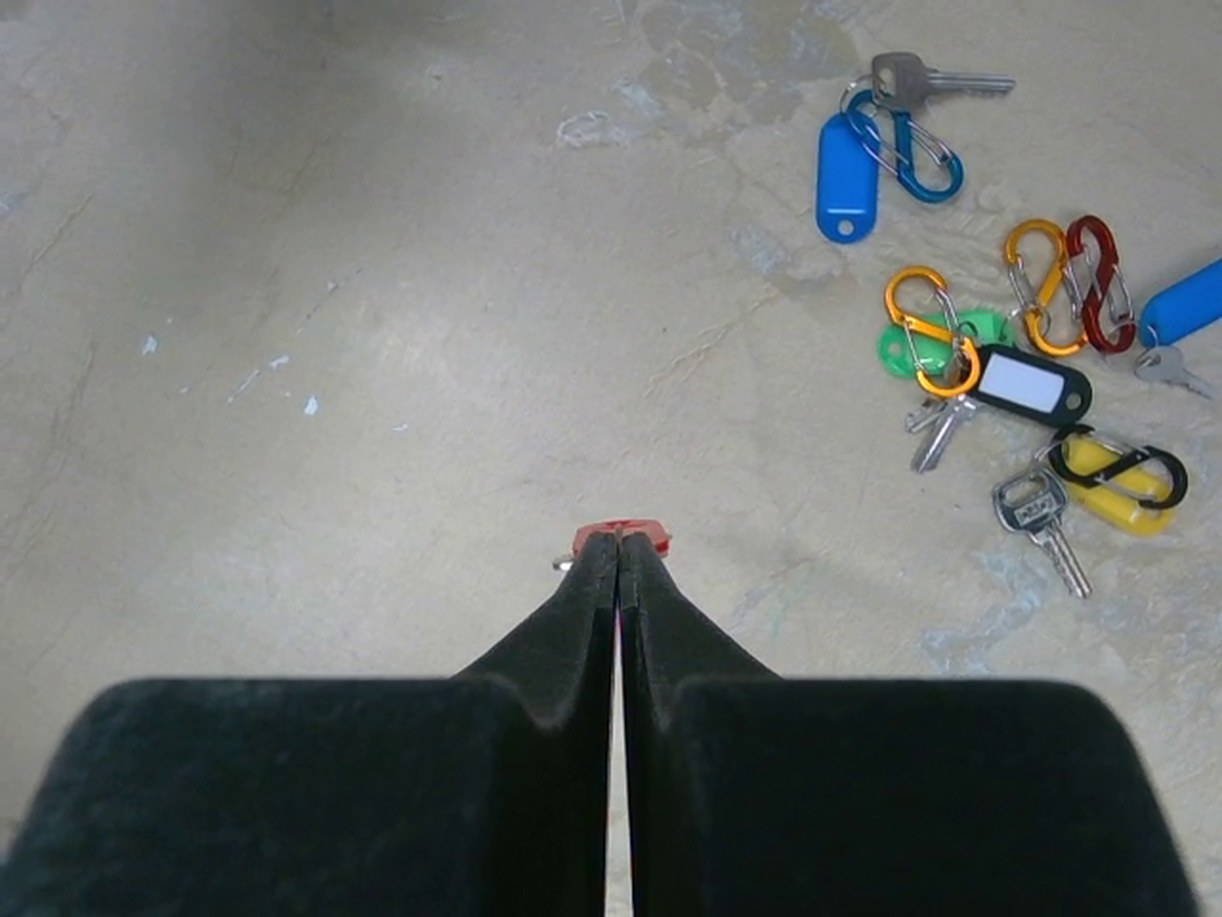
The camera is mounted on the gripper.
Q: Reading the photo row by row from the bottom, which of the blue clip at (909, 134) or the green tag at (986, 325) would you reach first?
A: The green tag.
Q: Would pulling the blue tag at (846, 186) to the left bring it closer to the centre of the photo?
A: Yes.
